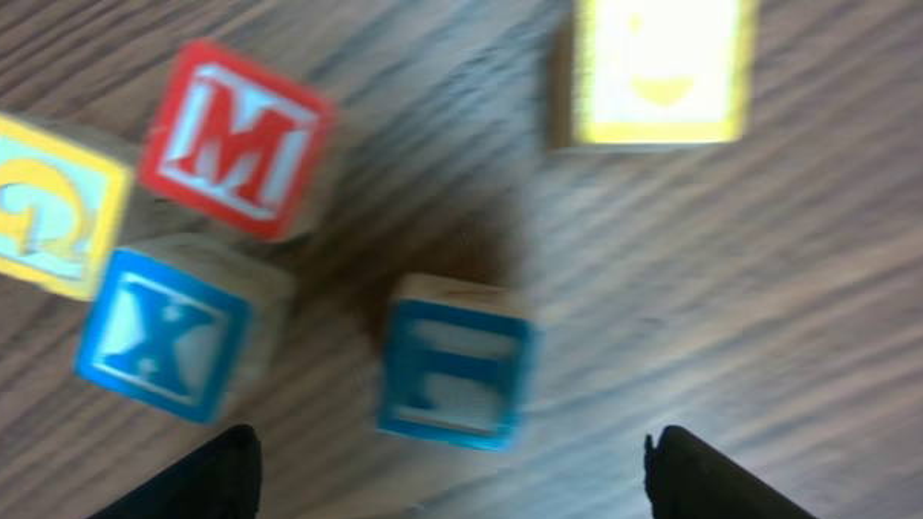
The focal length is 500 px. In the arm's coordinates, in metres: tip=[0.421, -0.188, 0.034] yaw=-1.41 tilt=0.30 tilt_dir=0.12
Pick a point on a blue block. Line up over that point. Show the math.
Blue block: pixel (452, 368)
Spot straight below the gripper: (445, 426)
Offset right in the image ≈ 0.001 m
Offset up in the image ≈ 0.014 m
Image right, in the arm's axes = (cos(yaw), sin(yaw)) = (cos(-1.41), sin(-1.41)) = (0.160, -0.987)
Image up, in the arm's axes = (-sin(yaw), cos(yaw)) = (0.987, 0.160)
Move = offset right × image right + offset up × image up = 0.001 × (0.160, -0.987) + 0.014 × (0.987, 0.160) = (0.014, 0.001) m
Target = tip + move = (0.421, -0.188) + (0.014, 0.001) = (0.435, -0.187) m
Length of the move = √(0.014² + 0.001²) = 0.014 m
Already lined up (within 0.02 m)? 0.014 < 0.02, so yes
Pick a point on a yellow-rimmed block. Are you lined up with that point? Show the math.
Yellow-rimmed block: pixel (43, 201)
Spot straight below the gripper: (445, 426)
Offset right in the image ≈ -0.080 m
Offset up in the image ≈ 0.047 m
Image right, in the arm's axes = (cos(yaw), sin(yaw)) = (cos(-1.41), sin(-1.41)) = (0.160, -0.987)
Image up, in the arm's axes = (-sin(yaw), cos(yaw)) = (0.987, 0.160)
Move = offset right × image right + offset up × image up = -0.080 × (0.160, -0.987) + 0.047 × (0.987, 0.160) = (0.034, 0.086) m
Target = tip + move = (0.421, -0.188) + (0.034, 0.086) = (0.455, -0.102) m
Length of the move = √(0.034² + 0.086²) = 0.092 m
Lined up (within 0.02 m)? 0.092 ≥ 0.02, so no
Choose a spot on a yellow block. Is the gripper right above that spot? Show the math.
Yellow block: pixel (663, 69)
Spot straight below the gripper: (445, 426)
Offset right in the image ≈ 0.041 m
Offset up in the image ≈ 0.073 m
Image right, in the arm's axes = (cos(yaw), sin(yaw)) = (cos(-1.41), sin(-1.41)) = (0.160, -0.987)
Image up, in the arm's axes = (-sin(yaw), cos(yaw)) = (0.987, 0.160)
Move = offset right × image right + offset up × image up = 0.041 × (0.160, -0.987) + 0.073 × (0.987, 0.160) = (0.079, -0.029) m
Target = tip + move = (0.421, -0.188) + (0.079, -0.029) = (0.500, -0.217) m
Length of the move = √(0.079² + (-0.029)²) = 0.084 m
Lined up (within 0.02 m)? 0.084 ≥ 0.02, so no
